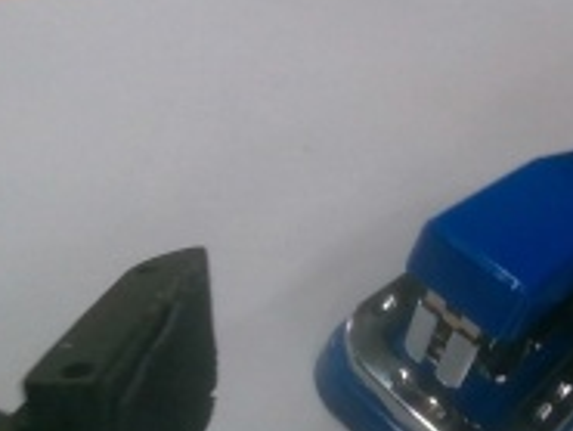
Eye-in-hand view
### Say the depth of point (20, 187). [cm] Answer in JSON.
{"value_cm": 20.0}

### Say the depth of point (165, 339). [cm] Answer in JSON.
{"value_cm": 7.8}

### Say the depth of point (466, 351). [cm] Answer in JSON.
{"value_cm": 12.6}

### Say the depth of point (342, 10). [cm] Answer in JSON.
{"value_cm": 30.9}

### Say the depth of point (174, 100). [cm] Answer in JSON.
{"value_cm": 24.0}

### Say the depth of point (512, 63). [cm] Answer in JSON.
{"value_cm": 29.4}

